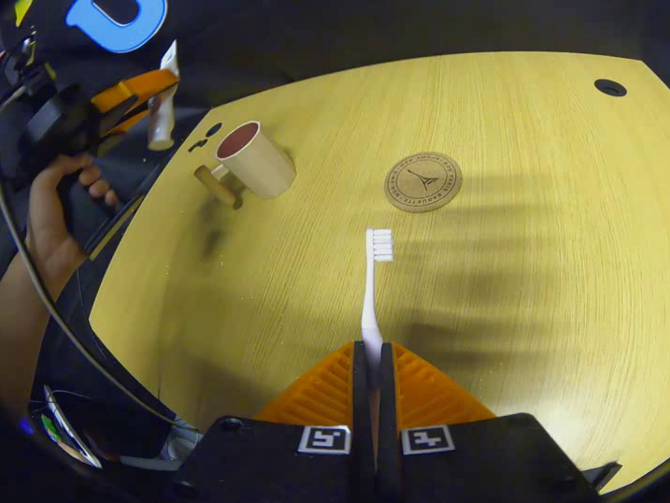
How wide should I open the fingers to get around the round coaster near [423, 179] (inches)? Around 3.6 inches
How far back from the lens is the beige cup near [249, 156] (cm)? Around 36.6 centimetres
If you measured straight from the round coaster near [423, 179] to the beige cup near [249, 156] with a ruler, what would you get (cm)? Around 22.4 centimetres
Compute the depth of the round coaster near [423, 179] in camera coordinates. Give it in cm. Around 35.0 centimetres
